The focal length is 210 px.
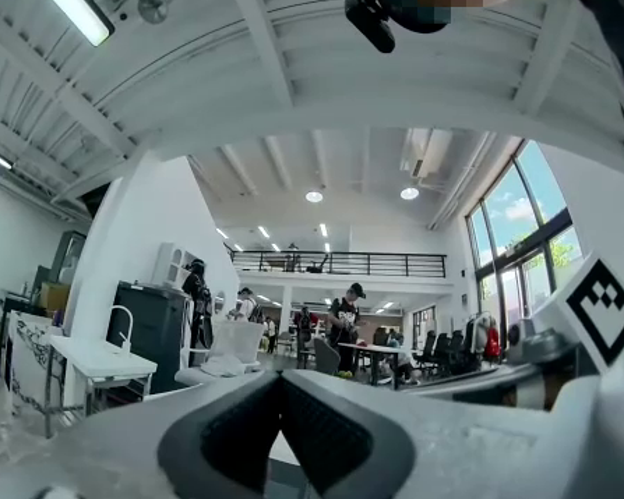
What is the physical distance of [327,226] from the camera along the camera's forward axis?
24.274 feet

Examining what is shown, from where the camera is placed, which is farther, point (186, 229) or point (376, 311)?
point (376, 311)

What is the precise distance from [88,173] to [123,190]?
1.501 m

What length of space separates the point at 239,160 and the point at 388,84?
6.304m

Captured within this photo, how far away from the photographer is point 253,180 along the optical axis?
7445mm

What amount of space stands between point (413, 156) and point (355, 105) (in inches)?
156.94

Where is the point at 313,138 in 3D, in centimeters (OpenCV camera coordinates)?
(11.2, -311.5, 562.2)

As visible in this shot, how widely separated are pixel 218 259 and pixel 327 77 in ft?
13.101

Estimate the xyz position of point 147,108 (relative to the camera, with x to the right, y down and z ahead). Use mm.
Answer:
(-1465, -1382, 1402)

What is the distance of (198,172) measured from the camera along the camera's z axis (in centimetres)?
648.7

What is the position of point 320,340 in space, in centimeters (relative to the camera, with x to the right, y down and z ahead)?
(10.3, 91.3, 201.1)

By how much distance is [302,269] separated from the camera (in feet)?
23.350

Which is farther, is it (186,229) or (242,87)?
(186,229)

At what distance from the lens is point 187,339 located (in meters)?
1.669

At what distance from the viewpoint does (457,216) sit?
5.789 meters

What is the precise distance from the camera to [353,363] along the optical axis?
7.896 ft

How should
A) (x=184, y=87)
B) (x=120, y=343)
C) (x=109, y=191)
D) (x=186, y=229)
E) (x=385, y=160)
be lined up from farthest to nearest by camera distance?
1. (x=385, y=160)
2. (x=186, y=229)
3. (x=109, y=191)
4. (x=184, y=87)
5. (x=120, y=343)

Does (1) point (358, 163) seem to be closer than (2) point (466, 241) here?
No

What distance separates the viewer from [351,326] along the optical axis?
2612 millimetres

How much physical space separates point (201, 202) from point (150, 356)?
3272 millimetres

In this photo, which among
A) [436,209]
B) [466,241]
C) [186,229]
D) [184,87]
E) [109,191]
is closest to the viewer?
[184,87]

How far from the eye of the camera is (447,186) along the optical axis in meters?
5.559

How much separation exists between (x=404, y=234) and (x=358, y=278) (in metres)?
2.187
